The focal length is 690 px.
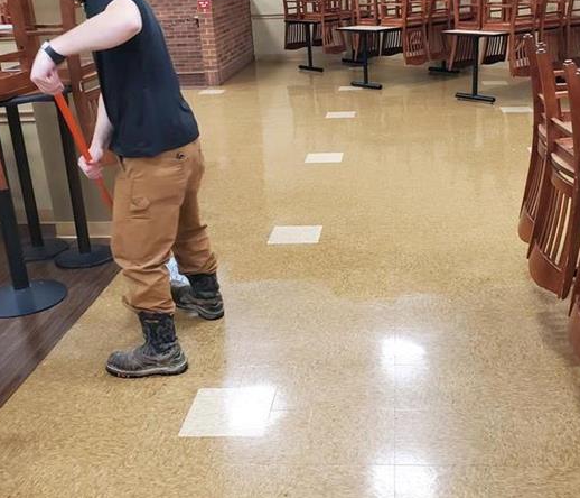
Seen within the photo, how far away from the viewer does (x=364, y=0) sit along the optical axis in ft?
29.6

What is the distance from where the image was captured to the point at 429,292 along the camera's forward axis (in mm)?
2747

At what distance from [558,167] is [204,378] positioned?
1.39m

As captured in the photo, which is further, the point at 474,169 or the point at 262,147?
the point at 262,147

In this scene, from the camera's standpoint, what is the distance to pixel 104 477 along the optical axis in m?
1.87

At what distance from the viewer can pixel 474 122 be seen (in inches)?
218

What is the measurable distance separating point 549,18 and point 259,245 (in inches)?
194

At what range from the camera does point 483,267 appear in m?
2.92

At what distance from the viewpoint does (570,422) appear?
1.94 metres

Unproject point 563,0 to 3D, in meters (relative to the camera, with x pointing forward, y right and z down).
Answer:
(6.89, 2.76, -2.50)

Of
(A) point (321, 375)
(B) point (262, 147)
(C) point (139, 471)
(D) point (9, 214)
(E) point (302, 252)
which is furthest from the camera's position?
(B) point (262, 147)

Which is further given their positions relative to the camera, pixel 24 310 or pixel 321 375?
pixel 24 310

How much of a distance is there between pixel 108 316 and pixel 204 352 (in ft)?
1.75

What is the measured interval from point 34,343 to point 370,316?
1.25 metres

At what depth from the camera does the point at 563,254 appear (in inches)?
93.9

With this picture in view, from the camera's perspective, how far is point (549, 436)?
189 centimetres

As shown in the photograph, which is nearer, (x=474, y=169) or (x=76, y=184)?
(x=76, y=184)

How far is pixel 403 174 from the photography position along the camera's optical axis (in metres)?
4.27

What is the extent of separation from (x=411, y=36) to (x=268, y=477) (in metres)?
6.40

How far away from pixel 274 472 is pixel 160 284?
0.72m

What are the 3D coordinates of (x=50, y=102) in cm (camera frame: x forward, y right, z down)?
(318, -109, -67)

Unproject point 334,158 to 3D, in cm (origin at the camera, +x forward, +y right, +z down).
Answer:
(473, 30, -62)

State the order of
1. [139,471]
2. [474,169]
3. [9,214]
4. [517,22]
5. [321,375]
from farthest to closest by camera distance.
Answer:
1. [517,22]
2. [474,169]
3. [9,214]
4. [321,375]
5. [139,471]
